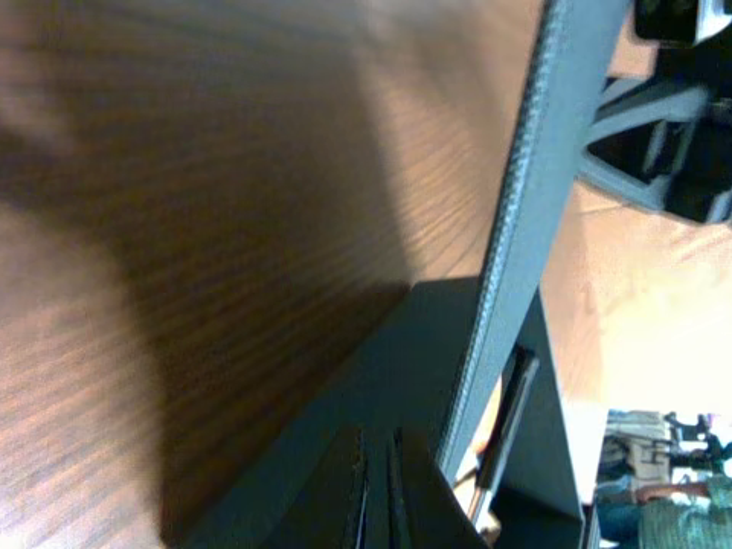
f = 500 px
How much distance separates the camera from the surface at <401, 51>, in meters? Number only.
0.331
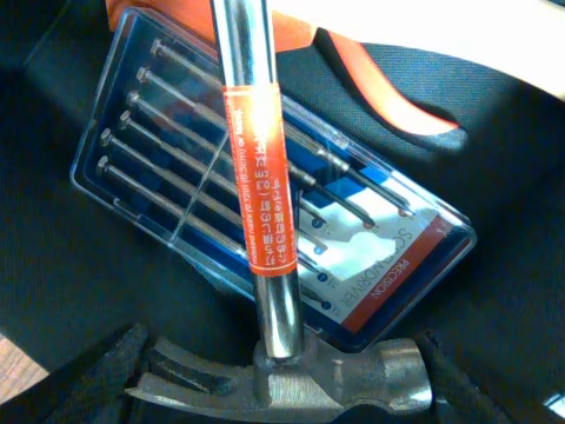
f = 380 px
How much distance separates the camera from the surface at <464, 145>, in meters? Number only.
0.135
